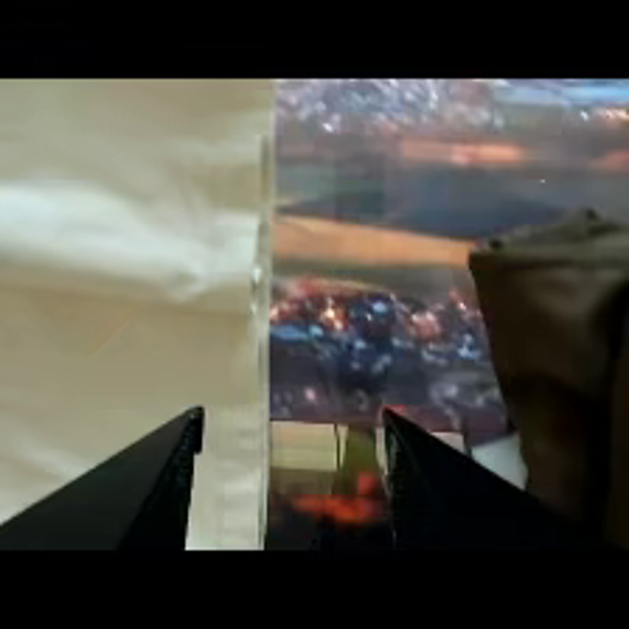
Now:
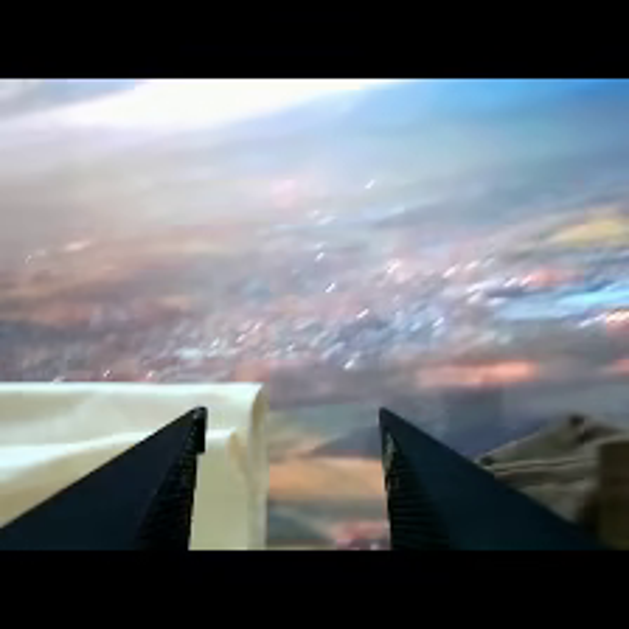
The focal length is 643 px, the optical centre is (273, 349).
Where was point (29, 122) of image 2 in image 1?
out of view
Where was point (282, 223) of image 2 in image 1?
out of view
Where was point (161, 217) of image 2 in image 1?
out of view
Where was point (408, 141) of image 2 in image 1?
out of view
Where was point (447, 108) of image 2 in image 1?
out of view
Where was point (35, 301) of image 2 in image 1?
out of view
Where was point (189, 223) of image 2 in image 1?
out of view
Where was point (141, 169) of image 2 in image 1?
out of view
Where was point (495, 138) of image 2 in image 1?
out of view
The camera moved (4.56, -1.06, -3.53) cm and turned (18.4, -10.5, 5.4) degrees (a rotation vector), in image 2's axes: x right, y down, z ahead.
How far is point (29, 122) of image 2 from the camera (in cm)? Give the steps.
Match in image 1: out of view, so can't triangulate
Estimated depth ≈ 41.3 cm
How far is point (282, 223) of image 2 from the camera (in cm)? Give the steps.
Match in image 1: out of view, so can't triangulate
Estimated depth ≈ 37.2 cm
